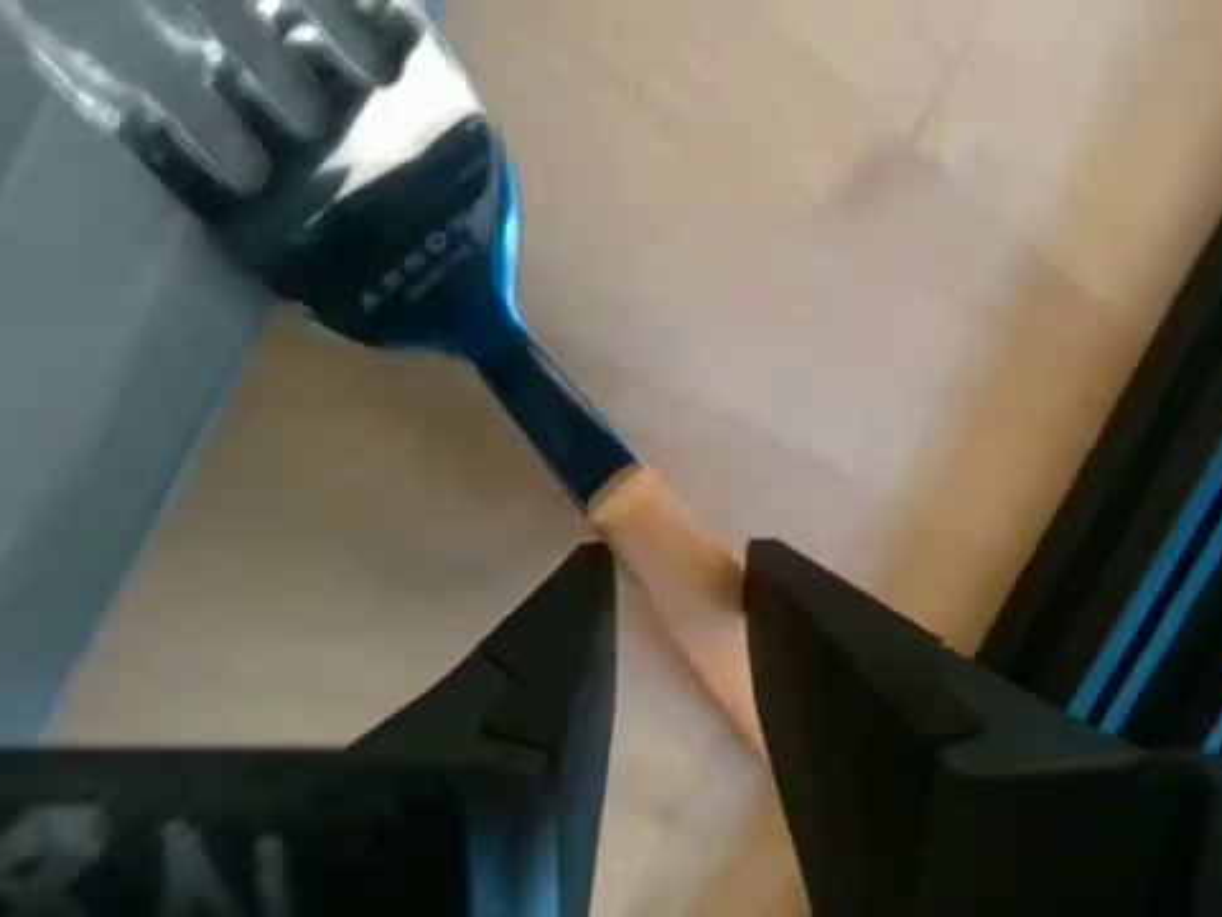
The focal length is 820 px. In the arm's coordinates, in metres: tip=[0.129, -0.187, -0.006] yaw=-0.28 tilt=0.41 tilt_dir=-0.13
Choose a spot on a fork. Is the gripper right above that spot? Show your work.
Fork: pixel (367, 217)
Spot straight below the gripper: (662, 579)
Offset right in the image ≈ -0.037 m
Offset up in the image ≈ 0.049 m
Image right, in the arm's axes = (cos(yaw), sin(yaw)) = (cos(-0.28), sin(-0.28)) = (0.961, -0.276)
Image up, in the arm's axes = (-sin(yaw), cos(yaw)) = (0.276, 0.961)
Move = offset right * image right + offset up * image up = -0.037 * (0.961, -0.276) + 0.049 * (0.276, 0.961) = (-0.022, 0.057) m
Goal = tip + move = (0.129, -0.187) + (-0.022, 0.057) = (0.107, -0.130) m
Length of the move = sqrt((-0.022)^2 + 0.057^2) = 0.061 m
Lined up (within 0.02 m)? 0.061 >= 0.02, so no
